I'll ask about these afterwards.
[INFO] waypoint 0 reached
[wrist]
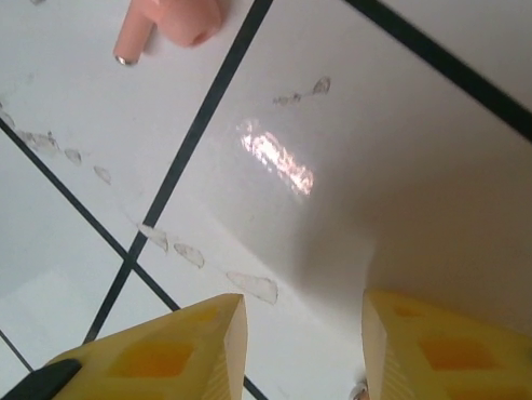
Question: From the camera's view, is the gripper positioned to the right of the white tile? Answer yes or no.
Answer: yes

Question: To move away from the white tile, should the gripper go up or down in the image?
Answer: down

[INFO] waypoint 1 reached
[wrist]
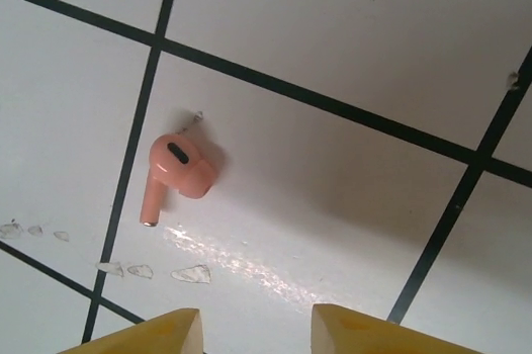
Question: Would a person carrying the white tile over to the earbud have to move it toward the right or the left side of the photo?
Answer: right

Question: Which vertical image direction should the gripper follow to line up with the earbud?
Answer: up

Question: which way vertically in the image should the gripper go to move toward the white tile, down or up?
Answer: up

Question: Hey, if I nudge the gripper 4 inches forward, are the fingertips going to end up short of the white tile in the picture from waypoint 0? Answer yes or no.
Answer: no

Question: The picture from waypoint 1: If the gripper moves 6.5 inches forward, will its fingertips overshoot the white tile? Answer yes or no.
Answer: yes

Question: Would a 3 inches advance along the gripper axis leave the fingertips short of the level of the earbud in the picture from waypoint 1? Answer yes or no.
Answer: no

